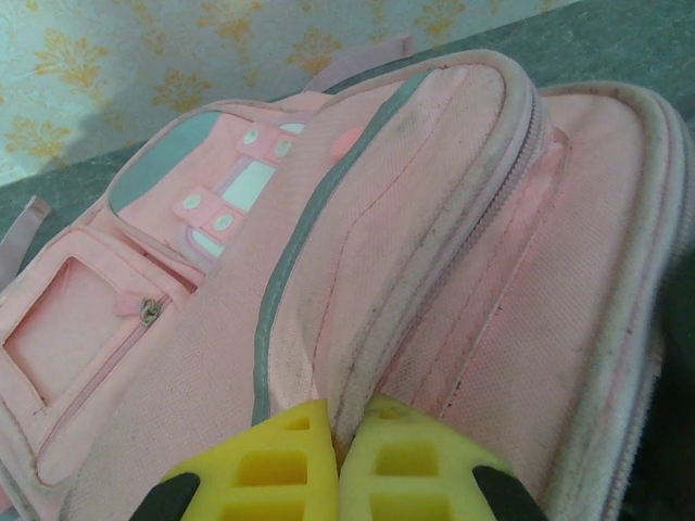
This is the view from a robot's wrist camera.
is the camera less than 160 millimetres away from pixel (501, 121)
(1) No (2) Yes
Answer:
2
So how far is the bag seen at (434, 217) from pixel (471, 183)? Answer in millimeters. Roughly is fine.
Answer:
11 millimetres.
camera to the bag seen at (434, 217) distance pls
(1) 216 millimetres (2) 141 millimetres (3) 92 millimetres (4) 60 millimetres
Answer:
3
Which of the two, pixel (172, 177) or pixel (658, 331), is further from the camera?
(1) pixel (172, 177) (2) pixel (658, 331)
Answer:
1
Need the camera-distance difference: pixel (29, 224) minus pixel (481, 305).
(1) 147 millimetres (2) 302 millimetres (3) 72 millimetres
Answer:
2
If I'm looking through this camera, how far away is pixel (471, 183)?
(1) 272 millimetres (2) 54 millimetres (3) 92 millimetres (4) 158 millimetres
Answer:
3
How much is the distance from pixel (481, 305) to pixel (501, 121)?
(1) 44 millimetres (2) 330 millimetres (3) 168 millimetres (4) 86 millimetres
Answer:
1
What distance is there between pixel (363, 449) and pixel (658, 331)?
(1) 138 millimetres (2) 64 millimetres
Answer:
2
